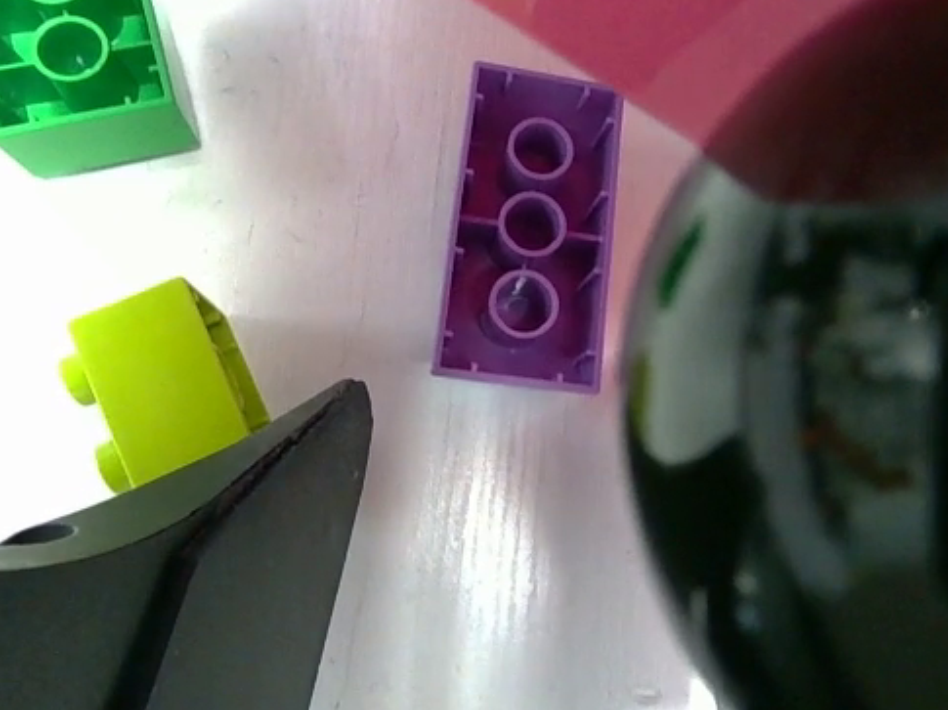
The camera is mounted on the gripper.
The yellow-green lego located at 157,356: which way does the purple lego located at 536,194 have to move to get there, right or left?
left
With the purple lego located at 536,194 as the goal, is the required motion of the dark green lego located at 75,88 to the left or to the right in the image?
right
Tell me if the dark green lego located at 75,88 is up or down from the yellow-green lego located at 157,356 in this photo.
up
